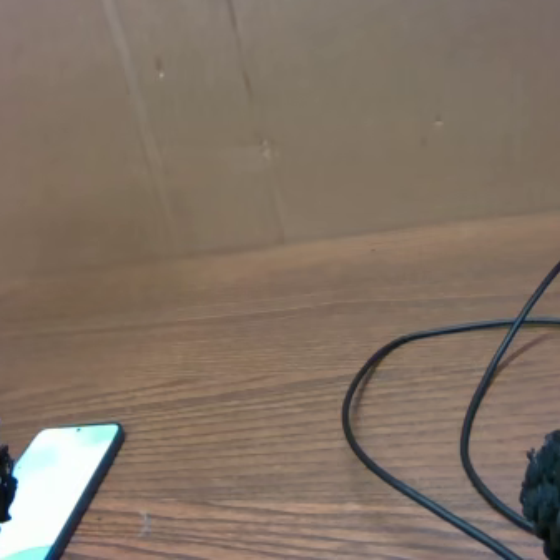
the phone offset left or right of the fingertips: 15.1 cm to the left.
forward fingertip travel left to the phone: 21.6 cm.
